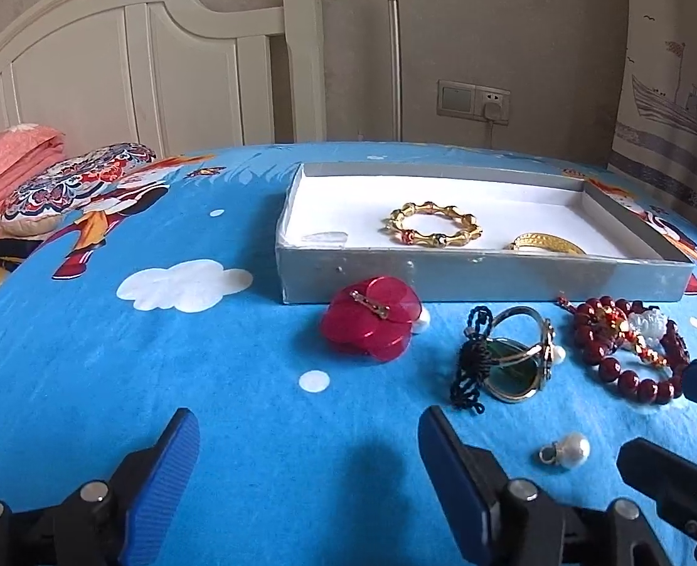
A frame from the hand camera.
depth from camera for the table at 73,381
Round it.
15 centimeters
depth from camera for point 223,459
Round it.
12 centimeters
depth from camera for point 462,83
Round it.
80 centimeters
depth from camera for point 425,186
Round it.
34 centimeters
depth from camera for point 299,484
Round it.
12 centimeters
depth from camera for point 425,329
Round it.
18 centimeters
